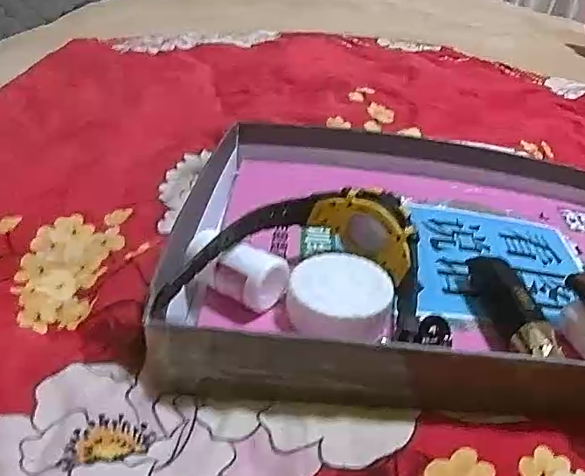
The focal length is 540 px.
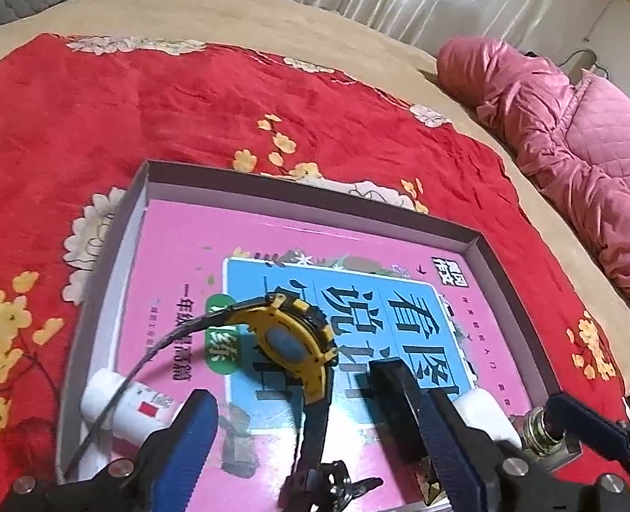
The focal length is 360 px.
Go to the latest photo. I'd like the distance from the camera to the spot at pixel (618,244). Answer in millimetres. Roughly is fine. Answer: about 544 millimetres
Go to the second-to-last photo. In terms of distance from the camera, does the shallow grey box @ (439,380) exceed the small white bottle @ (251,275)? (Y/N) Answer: N
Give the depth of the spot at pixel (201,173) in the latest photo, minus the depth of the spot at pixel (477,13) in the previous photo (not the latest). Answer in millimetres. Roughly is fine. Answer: -974 millimetres
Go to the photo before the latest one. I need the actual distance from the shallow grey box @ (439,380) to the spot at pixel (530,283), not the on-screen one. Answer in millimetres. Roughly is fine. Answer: about 122 millimetres
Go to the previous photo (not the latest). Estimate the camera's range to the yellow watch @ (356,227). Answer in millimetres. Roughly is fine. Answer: about 279 millimetres
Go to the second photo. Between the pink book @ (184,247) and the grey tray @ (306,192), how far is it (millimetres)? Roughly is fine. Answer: about 101 millimetres
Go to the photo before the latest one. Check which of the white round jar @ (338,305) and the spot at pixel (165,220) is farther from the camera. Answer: the spot at pixel (165,220)
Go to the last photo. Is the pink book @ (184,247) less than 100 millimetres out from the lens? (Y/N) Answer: N
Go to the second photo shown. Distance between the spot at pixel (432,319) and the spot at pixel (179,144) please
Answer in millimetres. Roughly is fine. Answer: about 243 millimetres
